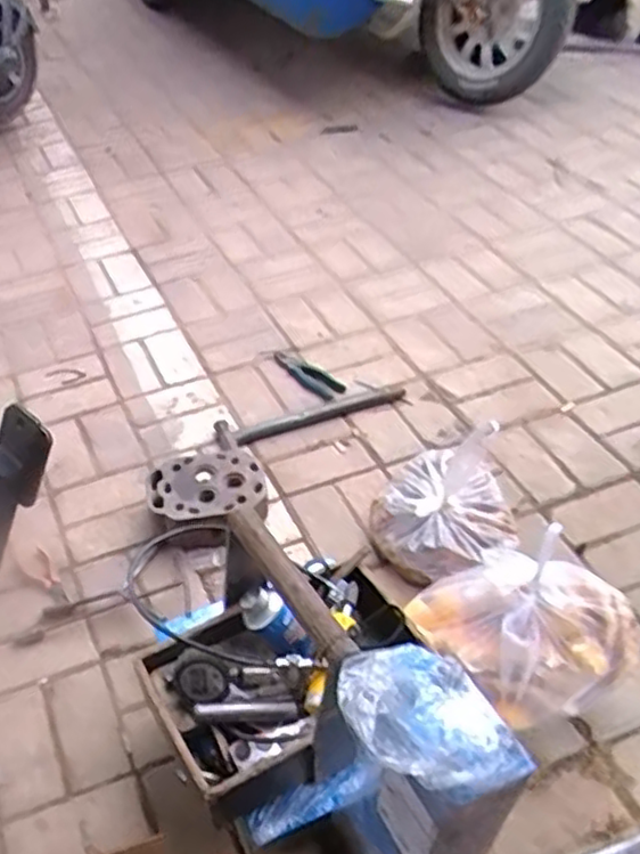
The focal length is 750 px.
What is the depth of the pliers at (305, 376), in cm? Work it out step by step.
Edges: (274, 353), (341, 396)
True size across the line of sight ≈ 16.8 cm
Size in pixels = √((341 - 274)² + (396 - 353)²) = 80 px
Depth = focal length · true size / size in pixels = 750 · 16.8 / 80 = 157.5 cm
